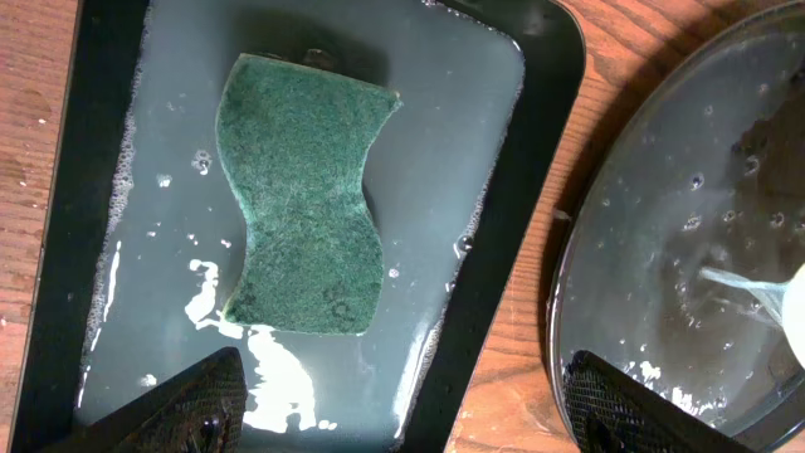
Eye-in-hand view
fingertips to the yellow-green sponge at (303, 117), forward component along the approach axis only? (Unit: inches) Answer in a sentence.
The along-axis distance from the fingertips to the yellow-green sponge works out to 3.8 inches.

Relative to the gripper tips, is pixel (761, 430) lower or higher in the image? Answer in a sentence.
In the image, pixel (761, 430) appears lower than the gripper tips.

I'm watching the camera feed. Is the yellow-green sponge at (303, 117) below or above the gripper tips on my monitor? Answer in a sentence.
In the photo, the yellow-green sponge at (303, 117) is above the gripper tips.

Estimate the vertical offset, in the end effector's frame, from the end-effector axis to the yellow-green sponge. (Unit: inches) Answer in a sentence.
In the tool frame, the up-or-down offset from the tool line to the yellow-green sponge is 1.6 inches up.

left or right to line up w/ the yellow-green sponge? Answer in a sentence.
Horizontally, the yellow-green sponge is offset from the gripper to the left.

